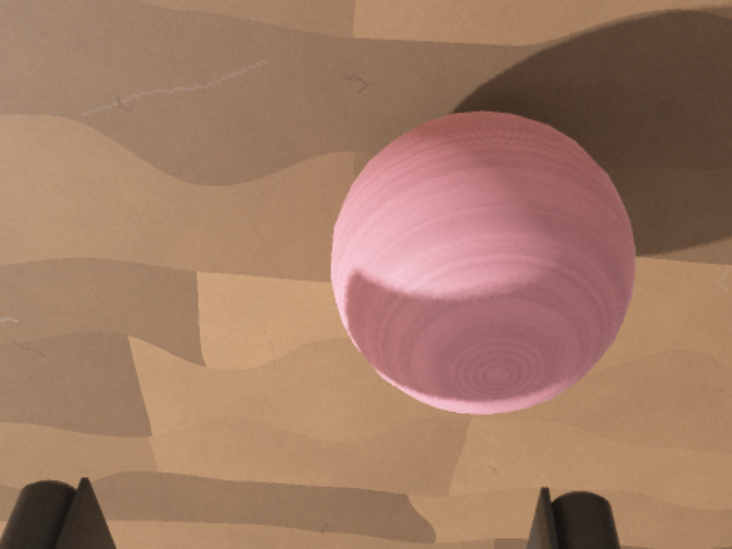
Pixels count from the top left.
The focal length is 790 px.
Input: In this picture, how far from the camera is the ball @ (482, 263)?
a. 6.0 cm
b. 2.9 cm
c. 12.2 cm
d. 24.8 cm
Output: c
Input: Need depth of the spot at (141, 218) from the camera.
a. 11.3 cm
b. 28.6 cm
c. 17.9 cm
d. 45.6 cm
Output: c
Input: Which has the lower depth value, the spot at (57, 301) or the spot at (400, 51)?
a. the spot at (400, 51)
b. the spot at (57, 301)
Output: a
